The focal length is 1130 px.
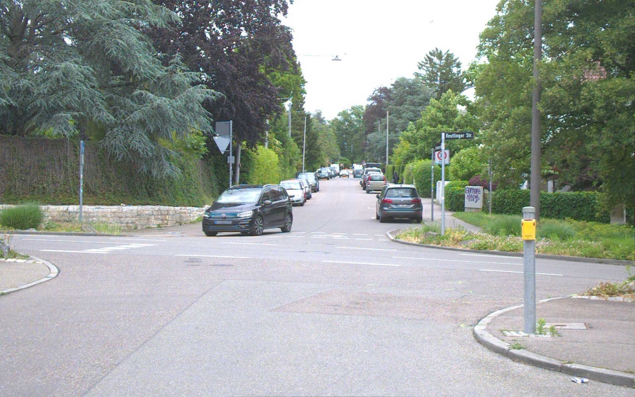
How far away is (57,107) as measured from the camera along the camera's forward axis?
124 feet

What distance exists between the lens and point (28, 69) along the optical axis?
37608mm

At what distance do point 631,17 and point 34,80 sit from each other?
20.4 meters

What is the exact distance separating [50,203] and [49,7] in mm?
6607

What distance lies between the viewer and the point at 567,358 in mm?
9460

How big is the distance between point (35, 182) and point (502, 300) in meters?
26.9

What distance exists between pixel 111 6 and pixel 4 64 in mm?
4055

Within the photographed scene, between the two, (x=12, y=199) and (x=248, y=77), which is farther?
(x=248, y=77)

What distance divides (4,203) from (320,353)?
29829 mm

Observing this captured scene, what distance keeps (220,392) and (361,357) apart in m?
1.86

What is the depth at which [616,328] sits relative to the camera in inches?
464

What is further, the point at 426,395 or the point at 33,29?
the point at 33,29

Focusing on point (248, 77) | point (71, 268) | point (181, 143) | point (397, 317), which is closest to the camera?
point (397, 317)

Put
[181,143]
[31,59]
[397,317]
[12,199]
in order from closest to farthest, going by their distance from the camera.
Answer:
[397,317] → [12,199] → [31,59] → [181,143]

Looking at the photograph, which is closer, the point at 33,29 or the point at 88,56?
the point at 88,56

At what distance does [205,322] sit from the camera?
11.7 meters

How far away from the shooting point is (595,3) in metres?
40.0

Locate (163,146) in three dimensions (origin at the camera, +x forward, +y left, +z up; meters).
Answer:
(41.26, 5.60, 1.89)

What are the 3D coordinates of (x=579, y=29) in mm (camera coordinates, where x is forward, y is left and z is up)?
(40031, -9265, 5910)

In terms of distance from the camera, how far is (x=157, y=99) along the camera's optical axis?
43.0 metres

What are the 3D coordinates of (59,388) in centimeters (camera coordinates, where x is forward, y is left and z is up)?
(815, 186, -136)

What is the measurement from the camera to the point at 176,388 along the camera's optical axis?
8163mm

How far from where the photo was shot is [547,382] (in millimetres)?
8655
